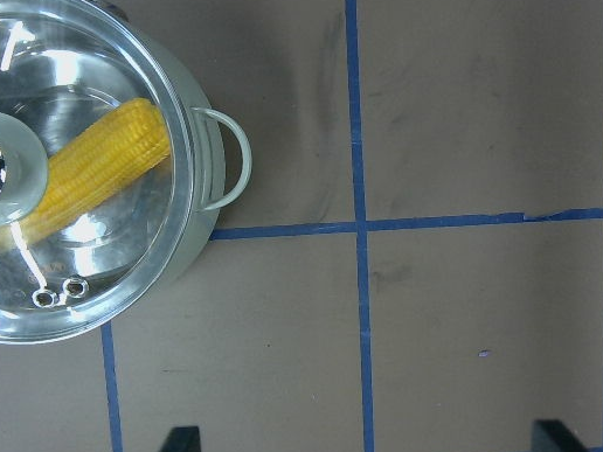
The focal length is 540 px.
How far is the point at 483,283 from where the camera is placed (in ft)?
1.668

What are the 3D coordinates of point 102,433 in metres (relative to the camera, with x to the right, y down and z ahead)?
(-0.193, 0.202, 0.530)

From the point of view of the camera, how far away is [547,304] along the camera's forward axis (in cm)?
50.9

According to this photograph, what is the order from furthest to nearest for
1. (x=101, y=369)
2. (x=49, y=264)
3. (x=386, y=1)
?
(x=101, y=369) > (x=386, y=1) > (x=49, y=264)

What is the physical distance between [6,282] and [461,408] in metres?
0.414

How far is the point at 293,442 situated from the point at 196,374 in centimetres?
11.6

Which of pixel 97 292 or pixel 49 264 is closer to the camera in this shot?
pixel 97 292

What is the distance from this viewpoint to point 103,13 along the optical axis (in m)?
0.358

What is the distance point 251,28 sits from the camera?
48.8 centimetres

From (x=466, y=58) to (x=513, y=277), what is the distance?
0.686ft

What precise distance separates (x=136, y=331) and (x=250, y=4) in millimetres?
320

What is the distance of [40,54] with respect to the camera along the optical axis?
0.421 m

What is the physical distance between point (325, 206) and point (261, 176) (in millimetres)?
65

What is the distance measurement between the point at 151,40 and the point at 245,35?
0.119 metres

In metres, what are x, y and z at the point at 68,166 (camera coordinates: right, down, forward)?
(-0.172, -0.044, 0.408)

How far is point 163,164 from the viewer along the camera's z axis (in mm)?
429

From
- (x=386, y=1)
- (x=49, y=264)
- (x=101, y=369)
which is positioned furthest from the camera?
(x=101, y=369)

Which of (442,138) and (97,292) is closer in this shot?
(97,292)

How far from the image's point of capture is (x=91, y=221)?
0.436 meters

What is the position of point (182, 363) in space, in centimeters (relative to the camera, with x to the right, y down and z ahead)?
(-11.3, 13.2, 52.1)

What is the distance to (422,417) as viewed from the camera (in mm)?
523

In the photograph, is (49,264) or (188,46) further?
(188,46)

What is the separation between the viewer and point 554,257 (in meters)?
0.505
